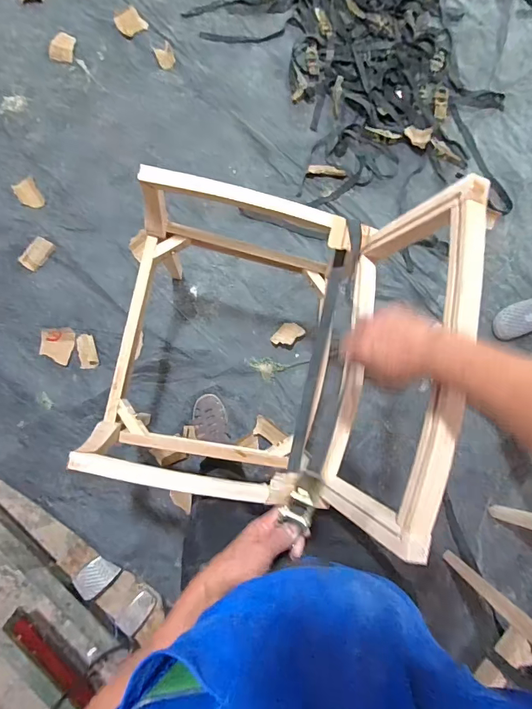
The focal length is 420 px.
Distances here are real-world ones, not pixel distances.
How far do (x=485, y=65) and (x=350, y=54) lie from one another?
48.3 centimetres

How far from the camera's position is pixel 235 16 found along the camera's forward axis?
1446mm

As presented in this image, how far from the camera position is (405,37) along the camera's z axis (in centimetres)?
145.8

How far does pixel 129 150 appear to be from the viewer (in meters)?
1.402

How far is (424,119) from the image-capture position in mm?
1430

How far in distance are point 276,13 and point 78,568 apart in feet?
6.291

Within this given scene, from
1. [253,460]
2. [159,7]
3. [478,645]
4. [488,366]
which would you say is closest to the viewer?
[488,366]

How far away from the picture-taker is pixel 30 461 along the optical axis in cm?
127.4

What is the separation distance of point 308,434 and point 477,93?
1418 millimetres

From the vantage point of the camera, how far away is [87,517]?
125.0 centimetres

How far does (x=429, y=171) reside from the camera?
145.0 centimetres

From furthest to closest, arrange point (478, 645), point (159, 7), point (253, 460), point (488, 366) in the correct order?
1. point (159, 7)
2. point (478, 645)
3. point (253, 460)
4. point (488, 366)

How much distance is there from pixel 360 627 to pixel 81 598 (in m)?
1.129

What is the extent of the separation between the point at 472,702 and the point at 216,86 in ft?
5.445

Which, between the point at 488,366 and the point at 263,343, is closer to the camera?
the point at 488,366

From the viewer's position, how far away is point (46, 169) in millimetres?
1393

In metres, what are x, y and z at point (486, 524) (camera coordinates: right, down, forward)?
(0.728, 0.562, 1.384)

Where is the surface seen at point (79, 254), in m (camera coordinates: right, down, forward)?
(-0.610, -0.328, 1.368)

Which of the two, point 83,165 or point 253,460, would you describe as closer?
point 253,460

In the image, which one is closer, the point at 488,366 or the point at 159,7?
the point at 488,366

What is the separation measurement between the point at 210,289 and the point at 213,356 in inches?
8.68

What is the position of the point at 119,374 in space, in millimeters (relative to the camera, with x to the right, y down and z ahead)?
(-328, 45, 939)

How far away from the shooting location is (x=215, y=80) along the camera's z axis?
1.433 metres
